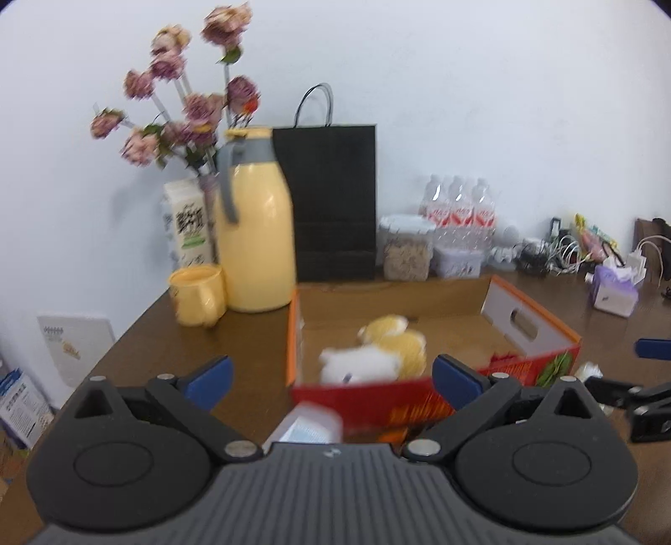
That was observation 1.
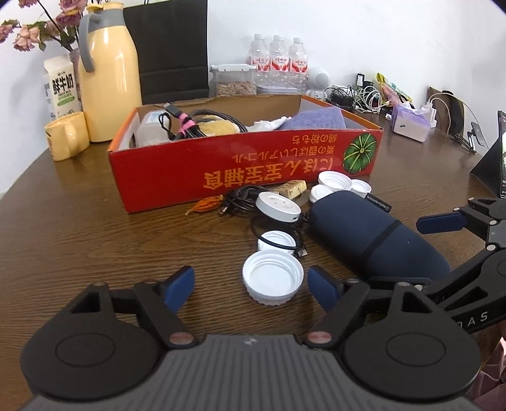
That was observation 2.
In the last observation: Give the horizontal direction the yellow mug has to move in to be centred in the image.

right

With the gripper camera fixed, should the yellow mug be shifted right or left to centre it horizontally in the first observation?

right

